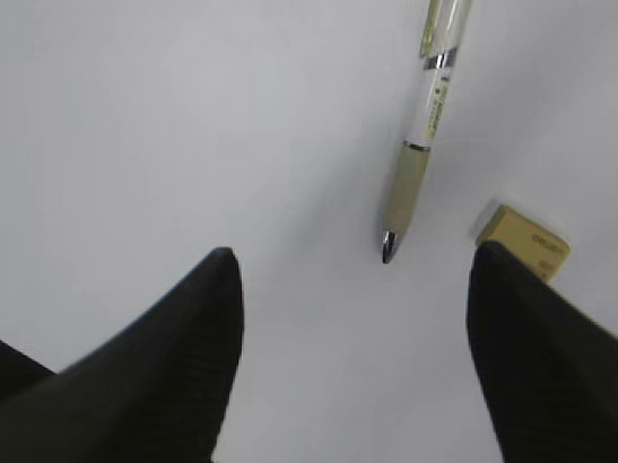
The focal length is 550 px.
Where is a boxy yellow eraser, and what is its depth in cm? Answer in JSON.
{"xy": [522, 241], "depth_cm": 22.6}
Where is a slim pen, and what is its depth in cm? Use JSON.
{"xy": [435, 106], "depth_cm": 21.2}
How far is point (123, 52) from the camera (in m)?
0.215
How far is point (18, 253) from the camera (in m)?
0.237
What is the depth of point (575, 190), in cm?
23.1
